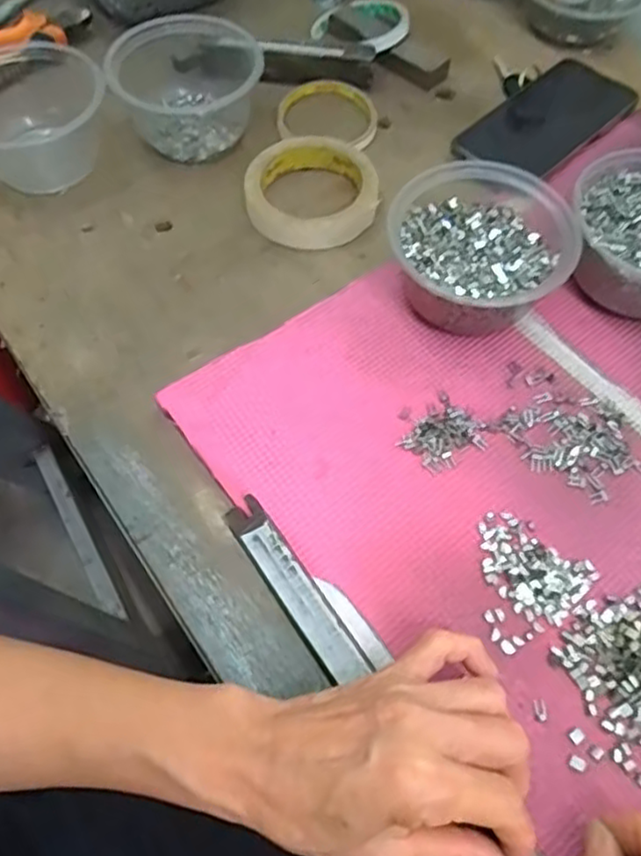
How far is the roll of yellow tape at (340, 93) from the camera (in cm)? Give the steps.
Opposite edges: (278, 105), (377, 120)
Physical span ≈ 8.4 cm
Span in the image = √((377 - 278)² + (120 - 105)²) = 100 px
Focal length ≈ 680 px
Depth = focal length × physical span / span in the image = 680 × 8.4 / 100 = 57.1 cm
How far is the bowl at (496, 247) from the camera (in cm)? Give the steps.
Opposite edges: (388, 242), (582, 242)
Physical span ≈ 12.7 cm
Span in the image = 582 - 388 = 194 px
Depth = focal length × physical span / span in the image = 680 × 12.7 / 194 = 44.5 cm
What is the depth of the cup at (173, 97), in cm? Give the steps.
Opposite edges: (103, 69), (263, 69)
Physical span ≈ 12.7 cm
Span in the image = 263 - 103 = 160 px
Depth = focal length × physical span / span in the image = 680 × 12.7 / 160 = 54.0 cm
